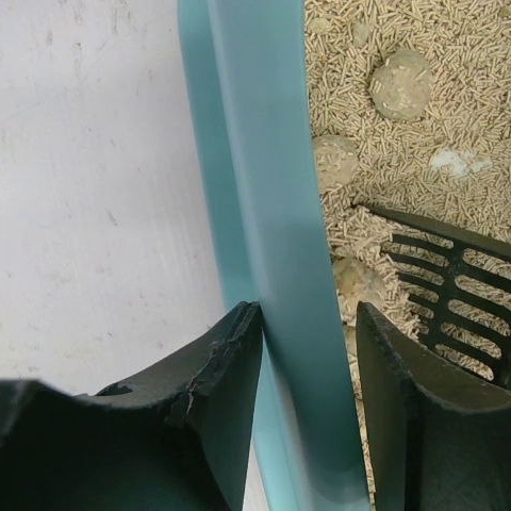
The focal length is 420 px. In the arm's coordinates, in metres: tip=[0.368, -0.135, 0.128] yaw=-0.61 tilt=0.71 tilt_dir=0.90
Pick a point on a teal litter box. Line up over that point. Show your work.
Teal litter box: pixel (241, 45)
Spot straight below the gripper: (309, 310)
Gap right in the picture ≈ -0.017 m
Gap up in the picture ≈ 0.073 m
Picture right, in the arm's axes = (cos(yaw), sin(yaw)) = (cos(-0.61), sin(-0.61)) = (0.820, -0.573)
Picture up, in the arm's axes = (-sin(yaw), cos(yaw)) = (0.573, 0.820)
Move = gap right × picture right + gap up × picture up = -0.017 × (0.820, -0.573) + 0.073 × (0.573, 0.820) = (0.028, 0.070) m
Target = tip + move = (0.368, -0.135) + (0.028, 0.070) = (0.396, -0.065) m
Distance to move = √(0.028² + 0.070²) = 0.075 m
Already lined up (within 0.02 m)? 0.075 ≥ 0.02, so no
